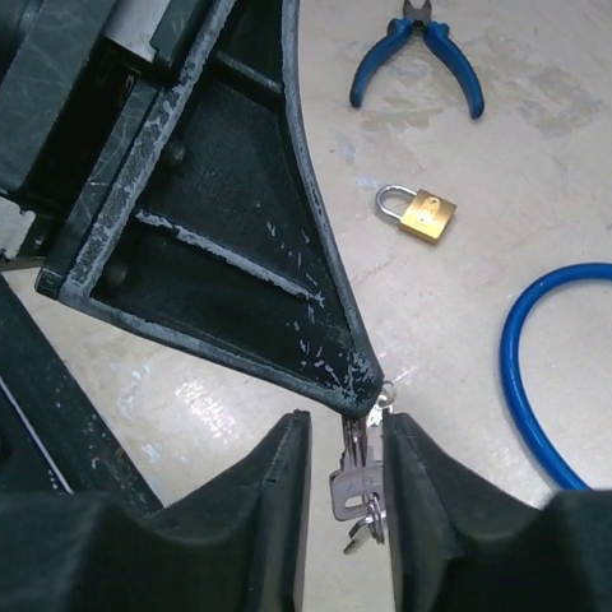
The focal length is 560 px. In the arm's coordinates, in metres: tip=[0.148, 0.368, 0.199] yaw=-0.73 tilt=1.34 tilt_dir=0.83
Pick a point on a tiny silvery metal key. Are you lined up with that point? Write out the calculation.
Tiny silvery metal key: pixel (356, 488)
Where the gripper would land if it went straight down: (348, 411)
Offset right in the image ≈ 0.003 m
Offset up in the image ≈ -0.015 m
Image right, in the arm's axes = (cos(yaw), sin(yaw)) = (cos(-0.73), sin(-0.73)) = (0.745, -0.667)
Image up, in the arm's axes = (-sin(yaw), cos(yaw)) = (0.667, 0.745)
Move = offset right · image right + offset up · image up = 0.003 · (0.745, -0.667) + (-0.015) · (0.667, 0.745) = (-0.008, -0.013) m
New position = tip + move = (0.148, 0.368) + (-0.008, -0.013) = (0.140, 0.355) m
Distance to move = √((-0.008)² + (-0.013)²) = 0.015 m
Lined up (within 0.02 m)? 0.015 < 0.02, so yes
